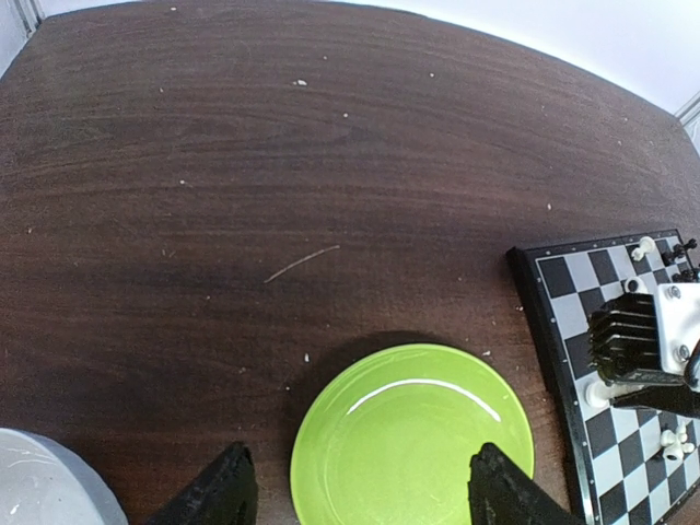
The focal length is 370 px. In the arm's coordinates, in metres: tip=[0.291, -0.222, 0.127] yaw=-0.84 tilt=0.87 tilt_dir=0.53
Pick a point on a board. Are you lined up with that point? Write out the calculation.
Board: pixel (623, 483)
Where the gripper would land if it went straight down: (320, 445)
Error right in the picture ≈ 0.234 m
Error up in the picture ≈ -0.055 m
Picture right, in the arm's axes = (cos(yaw), sin(yaw)) = (cos(-0.84), sin(-0.84)) = (0.667, -0.745)
Picture up, in the arm's axes = (-sin(yaw), cos(yaw)) = (0.745, 0.667)
Move = error right · picture right + error up · picture up = 0.234 · (0.667, -0.745) + (-0.055) · (0.745, 0.667) = (0.115, -0.211) m
Goal = tip + move = (0.291, -0.222) + (0.115, -0.211) = (0.406, -0.433) m
Length of the move = √(0.115² + (-0.211)²) = 0.240 m
Lined up (within 0.02 m)? 0.240 ≥ 0.02, so no
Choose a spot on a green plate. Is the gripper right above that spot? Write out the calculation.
Green plate: pixel (392, 432)
Where the gripper would land if it went straight down: (320, 445)
Error right in the picture ≈ 0.043 m
Error up in the picture ≈ 0.008 m
Picture right, in the arm's axes = (cos(yaw), sin(yaw)) = (cos(-0.84), sin(-0.84)) = (0.667, -0.745)
Picture up, in the arm's axes = (-sin(yaw), cos(yaw)) = (0.745, 0.667)
Move = error right · picture right + error up · picture up = 0.043 · (0.667, -0.745) + 0.008 · (0.745, 0.667) = (0.035, -0.027) m
Goal = tip + move = (0.291, -0.222) + (0.035, -0.027) = (0.326, -0.249) m
Length of the move = √(0.035² + (-0.027)²) = 0.044 m
Lined up (within 0.02 m)? 0.044 ≥ 0.02, so no
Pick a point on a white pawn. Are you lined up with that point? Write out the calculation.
White pawn: pixel (648, 245)
Where the gripper would land if it went straight down: (320, 445)
Error right in the picture ≈ 0.304 m
Error up in the picture ≈ 0.153 m
Picture right, in the arm's axes = (cos(yaw), sin(yaw)) = (cos(-0.84), sin(-0.84)) = (0.667, -0.745)
Picture up, in the arm's axes = (-sin(yaw), cos(yaw)) = (0.745, 0.667)
Move = error right · picture right + error up · picture up = 0.304 · (0.667, -0.745) + 0.153 · (0.745, 0.667) = (0.317, -0.124) m
Goal = tip + move = (0.291, -0.222) + (0.317, -0.124) = (0.608, -0.346) m
Length of the move = √(0.317² + (-0.124)²) = 0.340 m
Lined up (within 0.02 m)? 0.340 ≥ 0.02, so no
